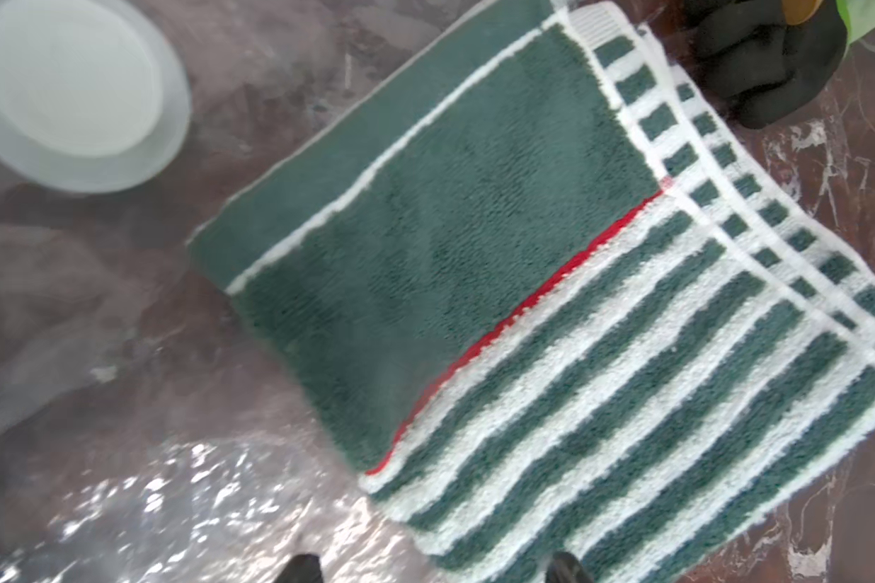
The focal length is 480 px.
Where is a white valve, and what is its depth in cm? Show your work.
Pixel: (65, 81)
Opposite edges: (4, 165), (126, 0)
Size in the image = sqrt((126 - 4)**2 + (165 - 0)**2) = 205 px
Physical size ~ 5.4 cm
Depth = focal length * physical size / size in the image = 480 * 5.4 / 205 = 12.6 cm
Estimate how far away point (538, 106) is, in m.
0.17
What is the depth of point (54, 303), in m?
0.14
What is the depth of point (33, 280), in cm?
13.3
